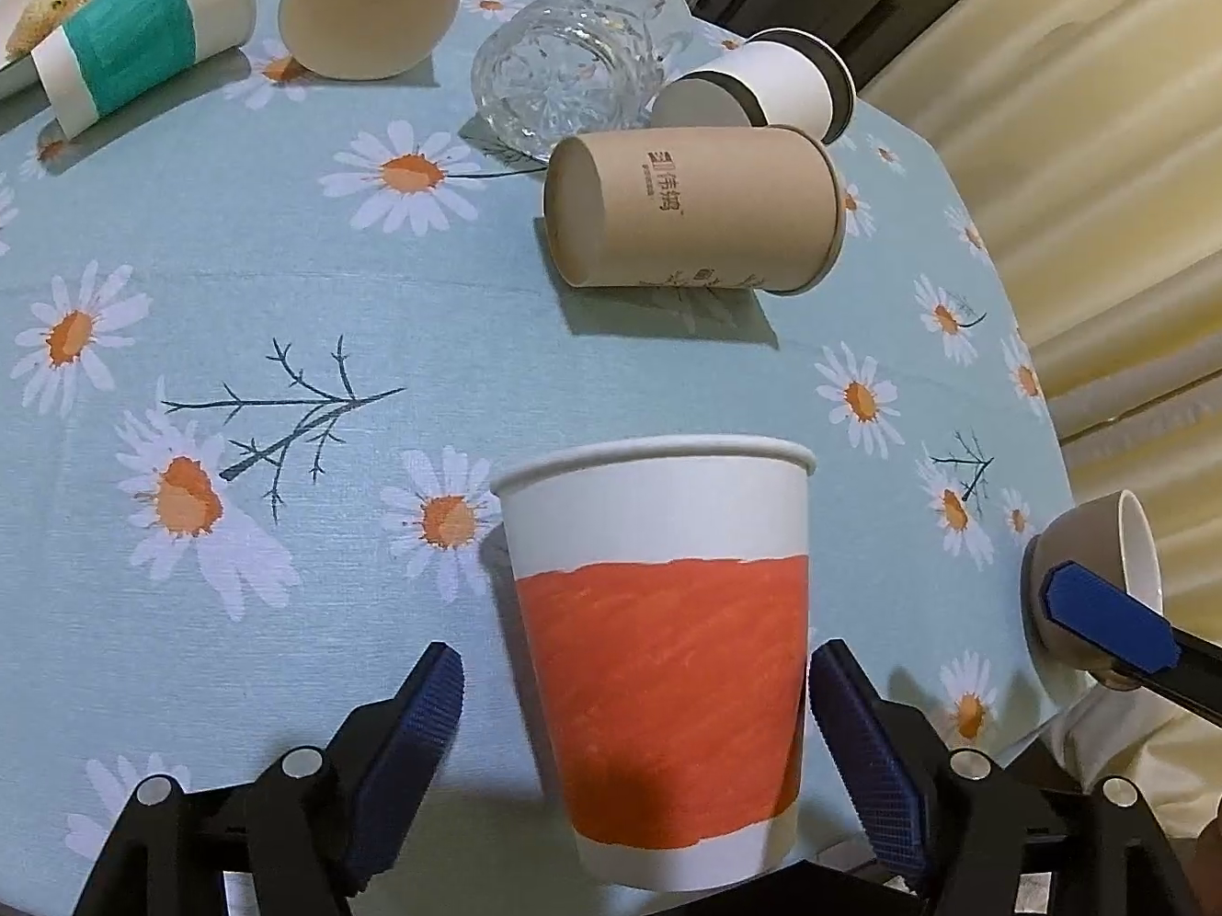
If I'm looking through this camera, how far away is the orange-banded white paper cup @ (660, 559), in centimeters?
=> 9.5 centimeters
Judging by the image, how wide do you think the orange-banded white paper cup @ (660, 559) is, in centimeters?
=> 5.4 centimeters
